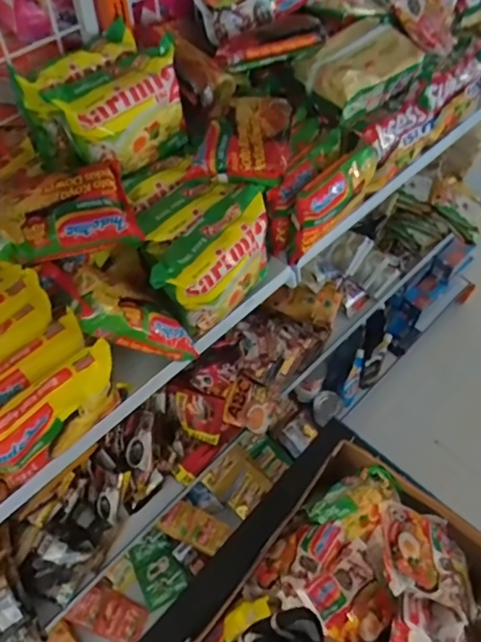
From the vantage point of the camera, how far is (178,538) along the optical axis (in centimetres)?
112.0

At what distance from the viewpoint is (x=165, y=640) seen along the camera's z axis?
41.57 inches

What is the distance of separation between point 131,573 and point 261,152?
0.949m

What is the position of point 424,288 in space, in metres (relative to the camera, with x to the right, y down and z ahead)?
(0.535, -0.094, 1.479)

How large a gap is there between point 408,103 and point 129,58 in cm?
33.2

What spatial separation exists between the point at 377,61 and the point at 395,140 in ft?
0.300

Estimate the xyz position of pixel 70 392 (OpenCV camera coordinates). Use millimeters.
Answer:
(-140, 59, 418)

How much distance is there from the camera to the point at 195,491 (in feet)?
3.930

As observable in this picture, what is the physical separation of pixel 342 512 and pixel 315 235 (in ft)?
1.324

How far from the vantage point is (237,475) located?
1.181 metres

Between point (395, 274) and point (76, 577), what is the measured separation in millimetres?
816

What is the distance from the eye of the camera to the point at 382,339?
1.259m

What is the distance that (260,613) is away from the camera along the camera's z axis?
2.079ft

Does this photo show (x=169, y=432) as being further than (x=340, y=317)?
No

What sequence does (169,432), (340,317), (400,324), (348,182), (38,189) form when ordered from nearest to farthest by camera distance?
(38,189) < (348,182) < (169,432) < (340,317) < (400,324)

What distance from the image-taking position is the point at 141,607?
1.073 meters

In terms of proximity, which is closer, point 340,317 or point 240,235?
point 240,235

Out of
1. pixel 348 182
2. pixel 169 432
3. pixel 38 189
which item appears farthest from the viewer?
pixel 169 432

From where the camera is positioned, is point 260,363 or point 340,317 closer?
point 260,363

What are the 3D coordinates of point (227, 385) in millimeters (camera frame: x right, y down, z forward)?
(-23, 110, 872)

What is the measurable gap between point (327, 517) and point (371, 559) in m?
0.078

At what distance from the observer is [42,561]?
74.5 cm

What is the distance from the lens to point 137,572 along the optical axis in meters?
1.094
